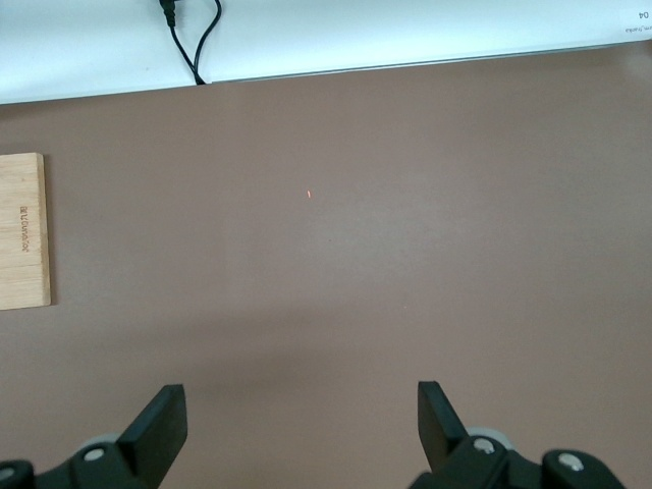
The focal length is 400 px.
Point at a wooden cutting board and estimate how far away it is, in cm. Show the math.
Location: (23, 223)
Endpoints: (25, 154), (25, 307)
Size in pixels = 307 - 154 = 153 px
Physical size ≈ 23.4 cm
Depth = focal length × physical size / size in pixels = 400 × 23.4 / 153 = 61.2 cm
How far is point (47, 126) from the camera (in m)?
0.625
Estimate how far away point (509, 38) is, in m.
0.636
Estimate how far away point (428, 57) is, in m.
0.634
